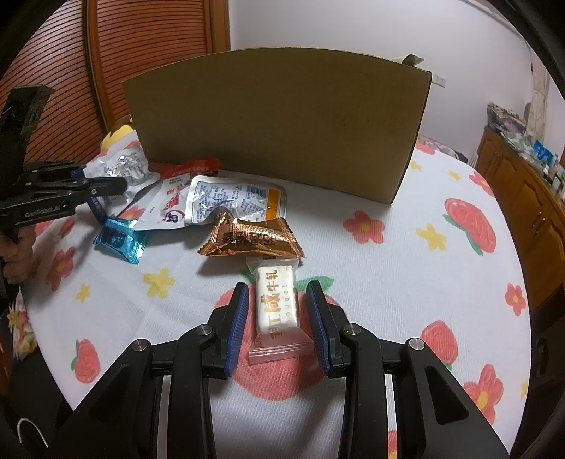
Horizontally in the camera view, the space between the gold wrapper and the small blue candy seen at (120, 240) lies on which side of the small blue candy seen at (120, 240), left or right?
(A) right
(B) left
(A)

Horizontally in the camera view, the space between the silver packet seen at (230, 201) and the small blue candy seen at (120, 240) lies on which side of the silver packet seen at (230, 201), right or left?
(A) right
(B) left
(B)

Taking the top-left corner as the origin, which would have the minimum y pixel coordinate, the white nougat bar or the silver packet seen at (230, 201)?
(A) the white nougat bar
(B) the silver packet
(B)

